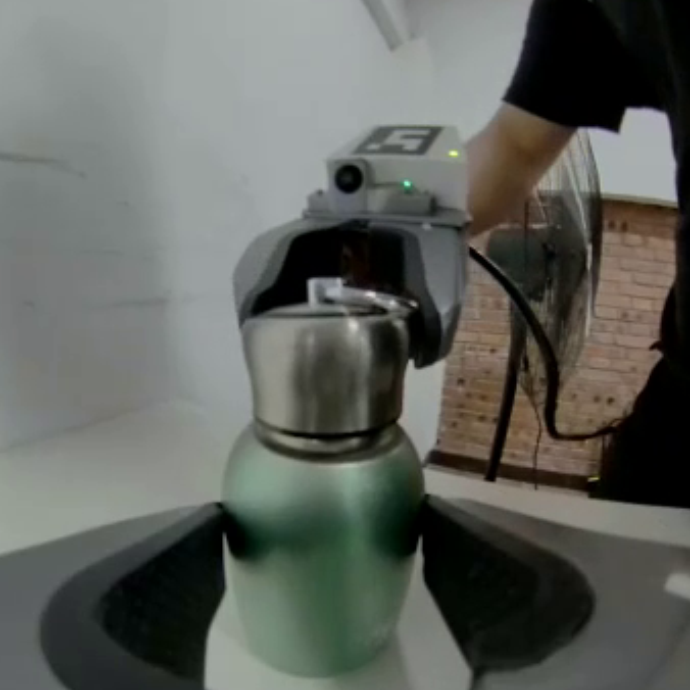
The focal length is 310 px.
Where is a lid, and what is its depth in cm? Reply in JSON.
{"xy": [325, 366], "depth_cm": 8.9}
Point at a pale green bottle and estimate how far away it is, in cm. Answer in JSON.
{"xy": [325, 476], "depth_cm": 9.0}
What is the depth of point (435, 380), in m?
1.451
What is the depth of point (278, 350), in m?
0.092
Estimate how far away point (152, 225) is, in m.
0.343
